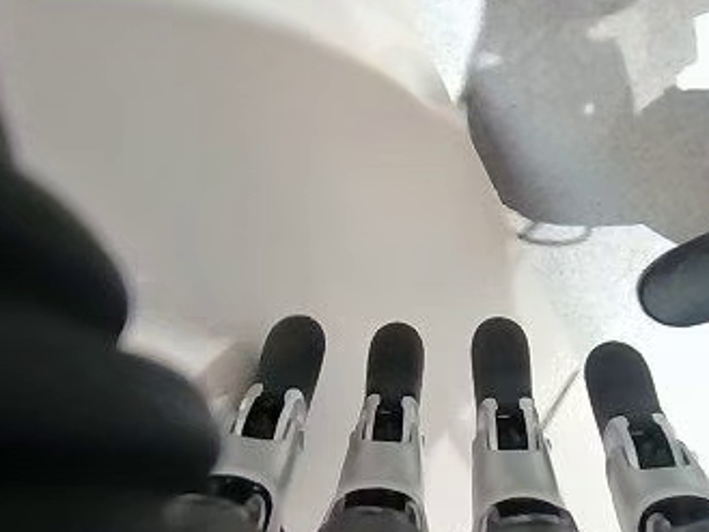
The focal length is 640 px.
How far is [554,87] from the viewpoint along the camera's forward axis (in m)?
0.535

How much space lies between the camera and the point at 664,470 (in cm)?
9.5

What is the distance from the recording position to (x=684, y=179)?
1.627ft

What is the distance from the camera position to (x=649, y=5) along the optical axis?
1.678 ft

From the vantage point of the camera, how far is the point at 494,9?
0.555 metres

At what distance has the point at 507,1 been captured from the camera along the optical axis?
1.804 ft

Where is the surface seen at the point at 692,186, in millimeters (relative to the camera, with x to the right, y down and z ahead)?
(260, -61, 493)

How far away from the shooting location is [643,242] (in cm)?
50.8

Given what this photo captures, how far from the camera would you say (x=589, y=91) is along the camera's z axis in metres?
0.525

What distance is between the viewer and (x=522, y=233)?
54.6cm
